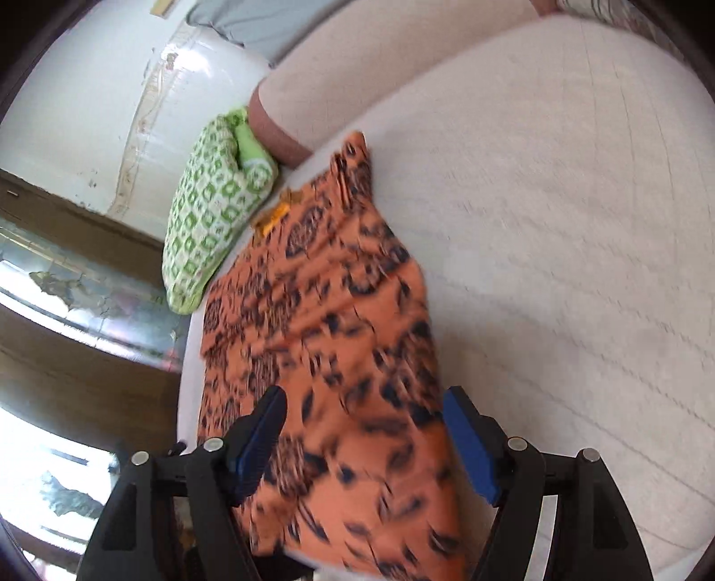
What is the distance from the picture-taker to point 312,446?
0.20 metres

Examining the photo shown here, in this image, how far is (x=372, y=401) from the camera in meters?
0.18

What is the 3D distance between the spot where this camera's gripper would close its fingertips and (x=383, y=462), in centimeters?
6.7

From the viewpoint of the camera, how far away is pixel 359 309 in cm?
22.1

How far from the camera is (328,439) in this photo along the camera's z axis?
0.642 feet

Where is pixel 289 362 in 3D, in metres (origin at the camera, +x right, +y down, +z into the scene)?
(-0.076, 0.049, 0.274)

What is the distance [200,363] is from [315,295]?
16.93 inches

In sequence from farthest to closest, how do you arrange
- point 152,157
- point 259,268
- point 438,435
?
point 152,157 > point 259,268 > point 438,435

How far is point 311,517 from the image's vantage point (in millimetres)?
190

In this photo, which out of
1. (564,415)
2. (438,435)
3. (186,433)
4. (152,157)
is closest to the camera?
(564,415)

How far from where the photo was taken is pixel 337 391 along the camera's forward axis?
0.21 m

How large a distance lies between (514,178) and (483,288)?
96 mm

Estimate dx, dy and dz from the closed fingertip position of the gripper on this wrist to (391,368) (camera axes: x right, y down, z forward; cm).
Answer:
(1.8, -0.1, 4.8)

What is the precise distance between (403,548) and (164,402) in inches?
45.29

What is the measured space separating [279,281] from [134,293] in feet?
3.45

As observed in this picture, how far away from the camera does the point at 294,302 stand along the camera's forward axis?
0.31 metres

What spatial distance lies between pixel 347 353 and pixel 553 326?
148 millimetres

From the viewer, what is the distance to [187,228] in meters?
0.55

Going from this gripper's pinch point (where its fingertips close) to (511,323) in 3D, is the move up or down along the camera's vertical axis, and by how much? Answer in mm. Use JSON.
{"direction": "up", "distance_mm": 31}

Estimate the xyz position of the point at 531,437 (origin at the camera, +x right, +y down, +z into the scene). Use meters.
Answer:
(0.090, 0.065, 0.115)

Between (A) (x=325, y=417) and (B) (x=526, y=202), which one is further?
(A) (x=325, y=417)

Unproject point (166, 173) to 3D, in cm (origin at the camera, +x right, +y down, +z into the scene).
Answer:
(-80.7, -58.1, 79.7)

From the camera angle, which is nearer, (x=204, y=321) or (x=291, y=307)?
(x=291, y=307)

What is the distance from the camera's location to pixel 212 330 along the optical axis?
1.530 ft

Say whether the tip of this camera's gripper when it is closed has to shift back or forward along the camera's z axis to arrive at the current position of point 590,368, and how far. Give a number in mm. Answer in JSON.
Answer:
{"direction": "back", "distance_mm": 26}

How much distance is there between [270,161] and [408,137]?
0.38 m

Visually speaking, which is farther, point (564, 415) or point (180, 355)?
point (180, 355)
